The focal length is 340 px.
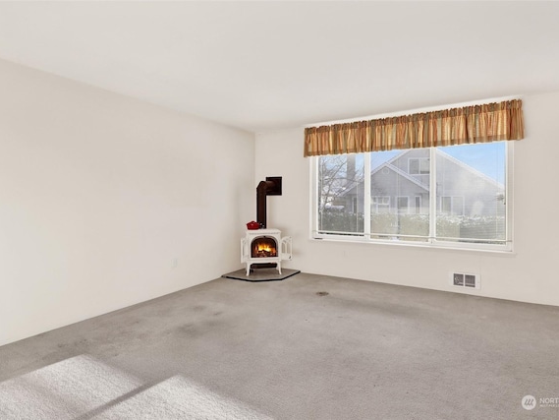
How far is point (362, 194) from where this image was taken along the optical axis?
5.47m

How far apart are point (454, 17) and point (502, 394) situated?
8.25 ft

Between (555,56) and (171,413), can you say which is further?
(555,56)

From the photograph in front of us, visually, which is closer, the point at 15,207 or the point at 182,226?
the point at 15,207

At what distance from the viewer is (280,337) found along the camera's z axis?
3.11 meters

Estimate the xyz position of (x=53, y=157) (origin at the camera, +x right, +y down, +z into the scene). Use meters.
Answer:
(-2.22, -0.51, 3.34)

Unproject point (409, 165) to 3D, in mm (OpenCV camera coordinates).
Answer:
(1919, -654, 5029)

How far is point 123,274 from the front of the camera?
403 cm

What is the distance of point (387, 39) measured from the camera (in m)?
2.64

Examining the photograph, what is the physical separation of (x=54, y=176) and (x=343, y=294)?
3594 mm

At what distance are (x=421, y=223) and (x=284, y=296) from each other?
7.45 feet

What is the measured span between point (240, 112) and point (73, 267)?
282cm

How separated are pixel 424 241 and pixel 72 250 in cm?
449

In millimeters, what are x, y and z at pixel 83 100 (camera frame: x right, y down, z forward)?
(-2079, -1153, 3599)

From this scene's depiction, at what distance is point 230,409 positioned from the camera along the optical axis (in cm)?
204

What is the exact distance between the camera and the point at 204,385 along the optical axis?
7.60ft

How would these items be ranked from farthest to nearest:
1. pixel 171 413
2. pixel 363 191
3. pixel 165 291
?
pixel 363 191
pixel 165 291
pixel 171 413

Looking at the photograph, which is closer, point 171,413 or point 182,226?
point 171,413

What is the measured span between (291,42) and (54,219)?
2791 millimetres

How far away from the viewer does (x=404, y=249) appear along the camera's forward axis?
496 centimetres

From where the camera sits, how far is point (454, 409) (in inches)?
79.4

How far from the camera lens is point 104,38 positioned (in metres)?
2.62

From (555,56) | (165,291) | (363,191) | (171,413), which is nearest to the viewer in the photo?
(171,413)
